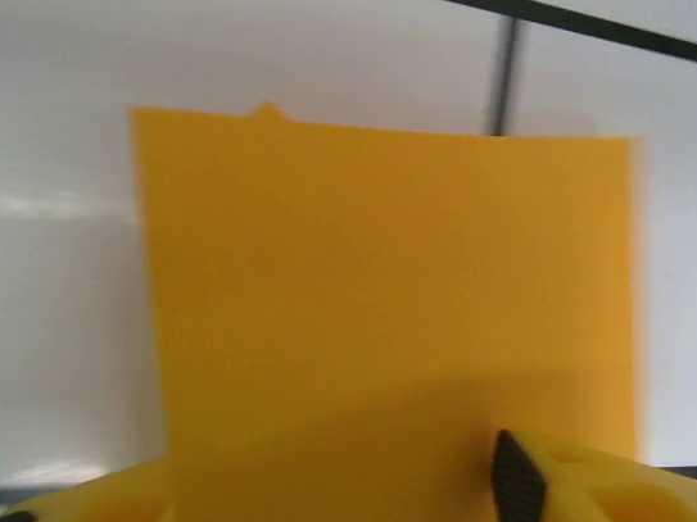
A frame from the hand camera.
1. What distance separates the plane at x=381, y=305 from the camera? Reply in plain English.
The photo places the plane at x=381, y=305 at a depth of 9.7 cm.
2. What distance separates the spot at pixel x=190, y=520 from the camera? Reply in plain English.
The photo places the spot at pixel x=190, y=520 at a depth of 6.3 cm.
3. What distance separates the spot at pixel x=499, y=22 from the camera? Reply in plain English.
The photo places the spot at pixel x=499, y=22 at a depth of 9.8 cm.
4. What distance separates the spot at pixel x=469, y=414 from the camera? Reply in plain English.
The photo places the spot at pixel x=469, y=414 at a depth of 10.4 cm.
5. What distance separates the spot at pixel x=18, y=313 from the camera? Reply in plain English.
The photo places the spot at pixel x=18, y=313 at a depth of 8.7 cm.
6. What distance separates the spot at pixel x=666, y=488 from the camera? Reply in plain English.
The photo places the spot at pixel x=666, y=488 at a depth of 6.5 cm.
